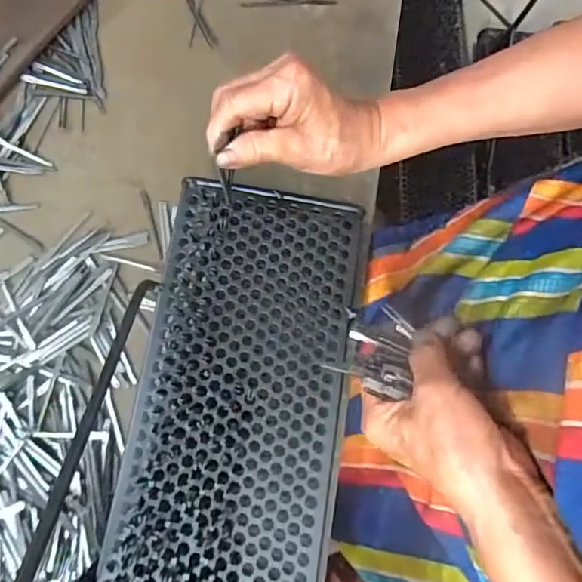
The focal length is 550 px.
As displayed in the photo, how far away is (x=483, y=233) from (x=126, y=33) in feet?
1.275

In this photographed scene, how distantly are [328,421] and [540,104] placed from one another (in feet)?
0.830

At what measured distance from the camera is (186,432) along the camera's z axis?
1.282 feet

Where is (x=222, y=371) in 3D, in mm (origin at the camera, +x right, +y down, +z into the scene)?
(-52, 55, 403)

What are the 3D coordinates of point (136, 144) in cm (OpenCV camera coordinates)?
(-15.0, -14.2, 50.3)

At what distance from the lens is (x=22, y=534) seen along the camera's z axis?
0.420 meters

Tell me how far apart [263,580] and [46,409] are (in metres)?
0.214

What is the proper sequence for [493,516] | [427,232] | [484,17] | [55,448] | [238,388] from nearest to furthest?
[493,516] < [238,388] < [55,448] < [427,232] < [484,17]

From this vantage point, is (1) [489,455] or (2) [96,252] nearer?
(1) [489,455]

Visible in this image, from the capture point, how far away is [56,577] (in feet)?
1.389

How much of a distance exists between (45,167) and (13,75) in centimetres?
9.8

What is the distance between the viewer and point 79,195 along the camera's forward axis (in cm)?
49.0

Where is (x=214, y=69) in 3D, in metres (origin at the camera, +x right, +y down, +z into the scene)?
(-0.079, -0.225, 0.528)

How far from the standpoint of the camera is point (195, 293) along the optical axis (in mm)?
411

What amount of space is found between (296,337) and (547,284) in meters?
0.170

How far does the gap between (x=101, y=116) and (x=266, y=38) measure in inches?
7.25

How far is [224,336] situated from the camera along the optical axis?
409mm

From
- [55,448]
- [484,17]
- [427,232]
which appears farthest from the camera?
[484,17]

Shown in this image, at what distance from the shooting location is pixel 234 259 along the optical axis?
0.420m

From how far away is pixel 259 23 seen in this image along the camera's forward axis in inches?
21.27

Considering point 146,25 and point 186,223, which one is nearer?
point 186,223

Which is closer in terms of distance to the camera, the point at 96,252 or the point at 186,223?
the point at 186,223

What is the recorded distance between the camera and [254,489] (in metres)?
0.393
